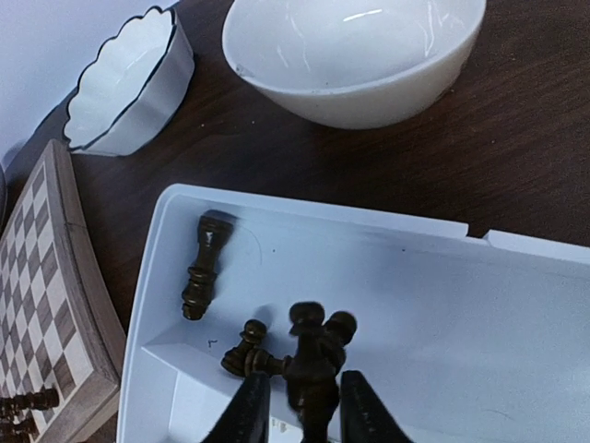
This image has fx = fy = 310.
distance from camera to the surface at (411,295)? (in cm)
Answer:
12.6 centimetres
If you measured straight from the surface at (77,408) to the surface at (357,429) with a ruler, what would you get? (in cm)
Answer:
21.8 centimetres
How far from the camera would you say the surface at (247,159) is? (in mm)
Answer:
180 millimetres
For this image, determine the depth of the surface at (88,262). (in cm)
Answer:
20.4 centimetres
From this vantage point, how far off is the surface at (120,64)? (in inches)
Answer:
9.6 inches
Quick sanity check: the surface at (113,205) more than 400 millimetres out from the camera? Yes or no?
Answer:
no
